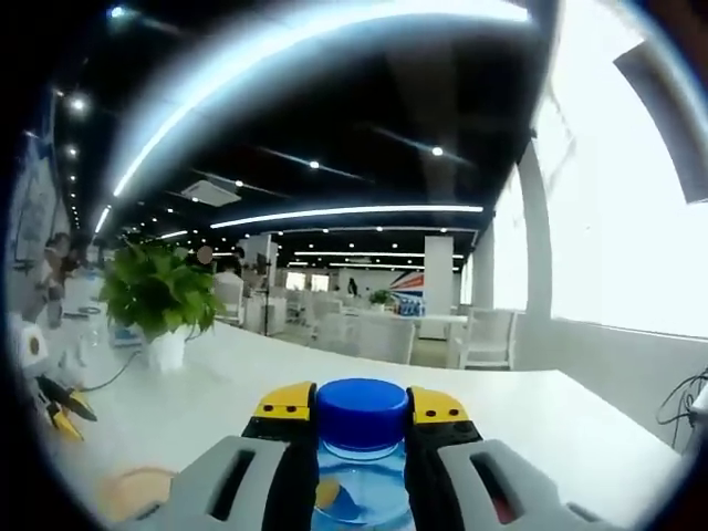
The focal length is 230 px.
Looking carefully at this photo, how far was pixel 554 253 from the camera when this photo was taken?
4.936ft

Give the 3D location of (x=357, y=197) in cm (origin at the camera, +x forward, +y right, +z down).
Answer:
(380.3, -8.4, -126.7)

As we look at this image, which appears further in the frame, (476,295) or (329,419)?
(476,295)

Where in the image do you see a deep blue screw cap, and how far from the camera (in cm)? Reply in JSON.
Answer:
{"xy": [362, 410], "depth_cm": 7.5}

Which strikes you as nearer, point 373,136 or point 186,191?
point 373,136

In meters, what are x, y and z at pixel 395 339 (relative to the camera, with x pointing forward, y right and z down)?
(0.978, 0.141, 0.287)

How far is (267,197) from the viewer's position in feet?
12.42

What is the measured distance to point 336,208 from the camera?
3900 mm

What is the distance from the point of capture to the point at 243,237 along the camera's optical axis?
4737 mm

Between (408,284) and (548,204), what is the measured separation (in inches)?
136.54

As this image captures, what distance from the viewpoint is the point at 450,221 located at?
14.882 ft

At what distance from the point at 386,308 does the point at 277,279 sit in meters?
2.54

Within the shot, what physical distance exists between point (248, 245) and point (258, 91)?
353.3 centimetres

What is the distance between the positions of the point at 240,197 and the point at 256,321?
2260 mm

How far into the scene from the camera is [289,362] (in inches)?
30.04

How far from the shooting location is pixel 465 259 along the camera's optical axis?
5.39 meters

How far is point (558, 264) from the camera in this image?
4.714ft

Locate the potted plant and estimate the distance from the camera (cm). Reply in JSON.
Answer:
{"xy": [162, 301], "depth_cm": 36.7}

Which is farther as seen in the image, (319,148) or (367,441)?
(319,148)
